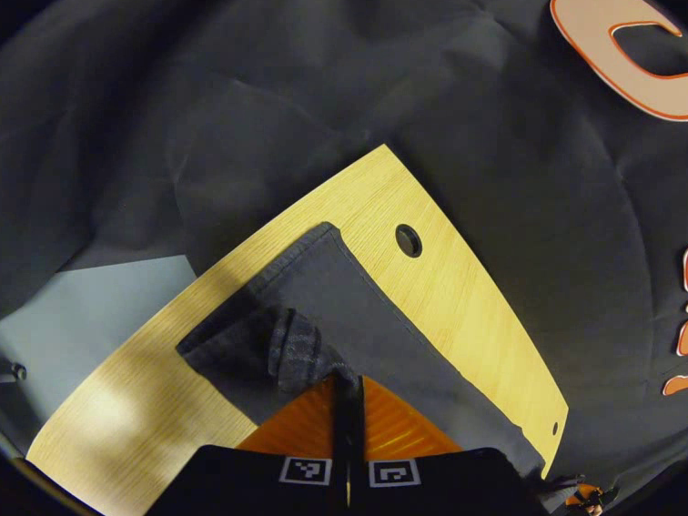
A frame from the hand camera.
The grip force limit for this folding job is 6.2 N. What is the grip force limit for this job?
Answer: 6.2 N
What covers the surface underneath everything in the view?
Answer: A dark, wrinkled sheet
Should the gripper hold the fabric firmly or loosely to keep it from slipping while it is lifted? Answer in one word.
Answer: Firmly
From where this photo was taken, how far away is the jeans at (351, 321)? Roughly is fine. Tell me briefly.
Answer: 12 inches, roughly.
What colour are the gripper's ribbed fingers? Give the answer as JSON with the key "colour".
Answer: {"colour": "orange"}
